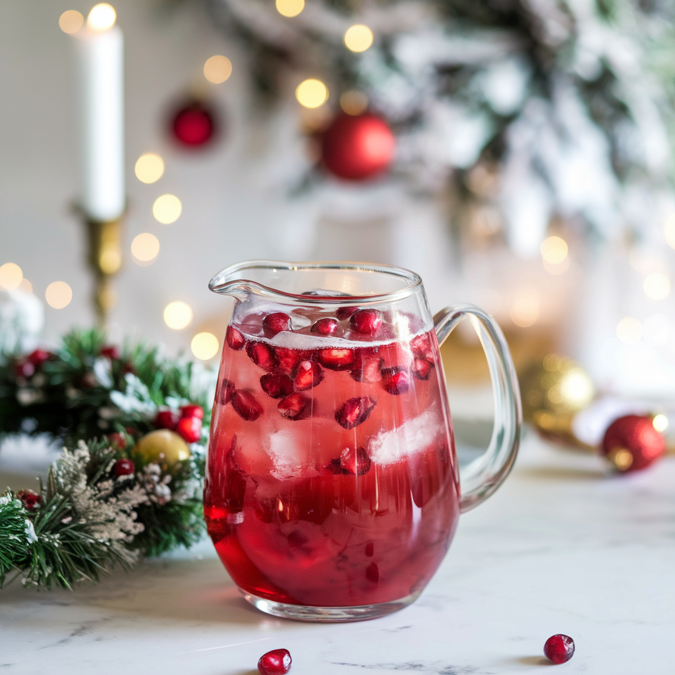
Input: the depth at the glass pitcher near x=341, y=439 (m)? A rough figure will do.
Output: 0.53 meters
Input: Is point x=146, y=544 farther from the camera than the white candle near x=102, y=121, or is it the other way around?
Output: The white candle near x=102, y=121
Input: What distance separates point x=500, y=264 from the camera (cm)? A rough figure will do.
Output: 145 centimeters
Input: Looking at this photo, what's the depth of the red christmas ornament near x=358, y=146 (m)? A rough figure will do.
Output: 1.14 meters
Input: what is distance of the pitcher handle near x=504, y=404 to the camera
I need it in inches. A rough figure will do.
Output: 24 inches
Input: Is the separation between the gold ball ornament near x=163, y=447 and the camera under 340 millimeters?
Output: No
